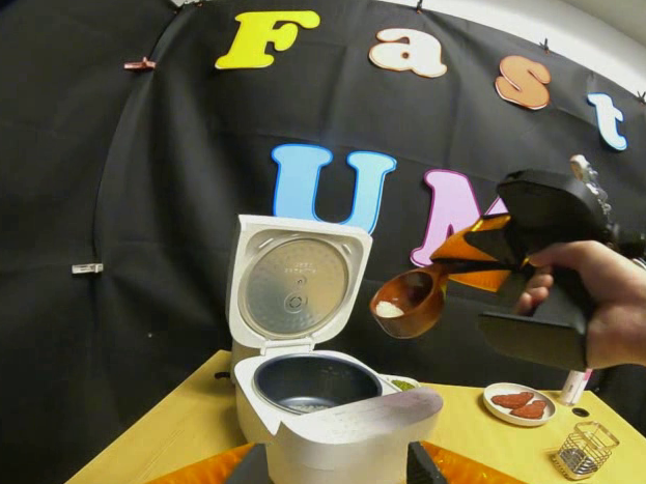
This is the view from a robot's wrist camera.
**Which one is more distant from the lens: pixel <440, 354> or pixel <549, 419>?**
Pixel <440, 354>

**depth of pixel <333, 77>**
87.7 cm

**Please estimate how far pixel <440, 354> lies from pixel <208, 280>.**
70.6 cm

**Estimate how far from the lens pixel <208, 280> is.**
88.6 cm

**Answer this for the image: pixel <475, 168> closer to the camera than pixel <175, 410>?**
No

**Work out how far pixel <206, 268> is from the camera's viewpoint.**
88.7 cm

